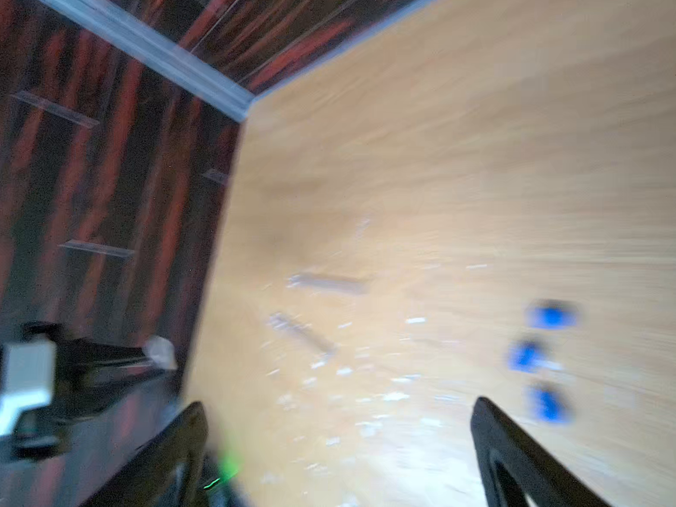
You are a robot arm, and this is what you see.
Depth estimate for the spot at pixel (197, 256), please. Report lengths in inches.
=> Approximately 29.4 inches.
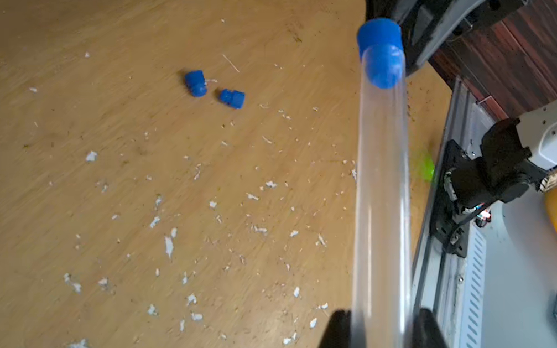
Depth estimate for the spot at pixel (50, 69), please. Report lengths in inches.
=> Approximately 12.6 inches.
